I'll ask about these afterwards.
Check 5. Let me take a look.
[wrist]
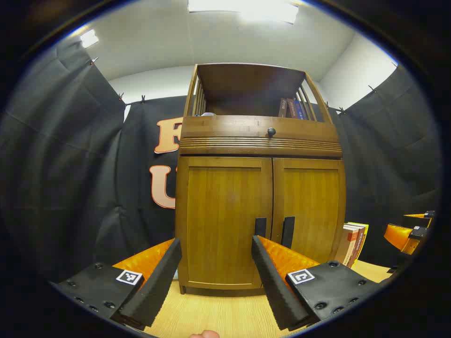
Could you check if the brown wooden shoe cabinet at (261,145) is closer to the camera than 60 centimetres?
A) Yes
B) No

A

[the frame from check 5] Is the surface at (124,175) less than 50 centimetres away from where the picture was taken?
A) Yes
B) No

B

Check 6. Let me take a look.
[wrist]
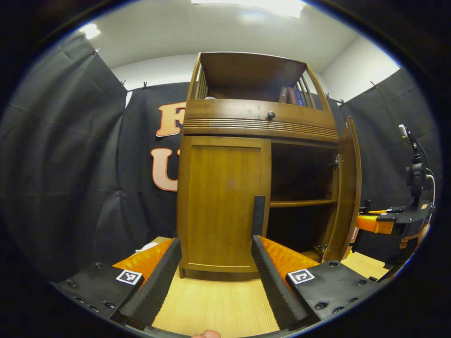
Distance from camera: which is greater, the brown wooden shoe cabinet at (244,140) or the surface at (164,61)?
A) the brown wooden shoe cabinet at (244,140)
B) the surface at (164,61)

B

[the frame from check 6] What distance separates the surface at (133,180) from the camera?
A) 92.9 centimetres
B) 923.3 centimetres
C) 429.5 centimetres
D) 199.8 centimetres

A

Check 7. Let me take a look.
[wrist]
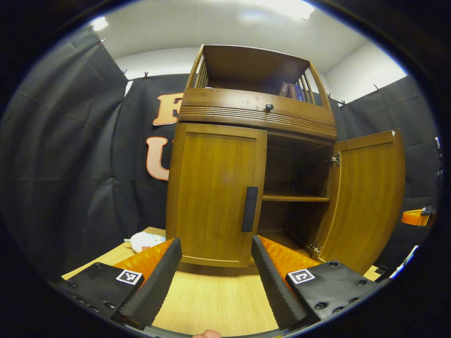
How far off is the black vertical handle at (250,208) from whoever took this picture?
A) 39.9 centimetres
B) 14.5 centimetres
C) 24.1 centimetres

A

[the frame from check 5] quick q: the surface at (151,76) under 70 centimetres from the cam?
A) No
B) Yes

A

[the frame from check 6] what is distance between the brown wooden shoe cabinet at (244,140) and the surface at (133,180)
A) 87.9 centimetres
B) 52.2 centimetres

A

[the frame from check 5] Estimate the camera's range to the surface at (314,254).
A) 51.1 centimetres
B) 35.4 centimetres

B

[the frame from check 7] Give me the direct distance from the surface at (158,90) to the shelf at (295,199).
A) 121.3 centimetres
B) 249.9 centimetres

A

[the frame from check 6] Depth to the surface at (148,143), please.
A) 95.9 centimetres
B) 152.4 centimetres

A

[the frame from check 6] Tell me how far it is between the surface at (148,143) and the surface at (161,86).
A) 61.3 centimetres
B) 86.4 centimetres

A

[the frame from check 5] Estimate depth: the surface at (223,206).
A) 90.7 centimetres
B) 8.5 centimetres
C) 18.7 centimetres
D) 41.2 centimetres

D

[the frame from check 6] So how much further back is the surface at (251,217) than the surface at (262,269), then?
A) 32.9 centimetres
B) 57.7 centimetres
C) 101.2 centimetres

A

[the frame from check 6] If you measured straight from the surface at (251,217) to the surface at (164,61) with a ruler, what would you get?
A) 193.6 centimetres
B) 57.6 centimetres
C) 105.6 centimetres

A

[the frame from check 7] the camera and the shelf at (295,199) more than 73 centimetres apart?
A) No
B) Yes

A

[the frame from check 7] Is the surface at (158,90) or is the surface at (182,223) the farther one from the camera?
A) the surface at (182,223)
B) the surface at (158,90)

B

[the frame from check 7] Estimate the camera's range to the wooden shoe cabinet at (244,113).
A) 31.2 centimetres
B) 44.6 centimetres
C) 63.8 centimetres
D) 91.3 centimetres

B

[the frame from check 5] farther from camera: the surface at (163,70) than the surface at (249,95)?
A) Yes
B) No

A

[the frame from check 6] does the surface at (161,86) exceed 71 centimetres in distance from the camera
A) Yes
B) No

A

